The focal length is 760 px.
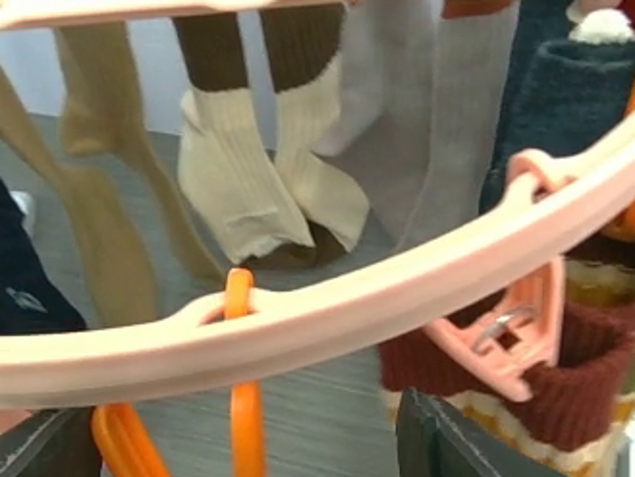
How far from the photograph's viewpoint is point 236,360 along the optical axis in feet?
0.44

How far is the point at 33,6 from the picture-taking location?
6.79 inches

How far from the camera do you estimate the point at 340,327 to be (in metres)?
0.14

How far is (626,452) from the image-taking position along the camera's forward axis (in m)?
0.50

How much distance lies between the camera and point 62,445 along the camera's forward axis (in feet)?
0.38

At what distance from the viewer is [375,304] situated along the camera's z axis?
14.2cm

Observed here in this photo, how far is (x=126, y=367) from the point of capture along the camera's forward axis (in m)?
0.13

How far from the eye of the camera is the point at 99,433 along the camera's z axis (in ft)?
0.44
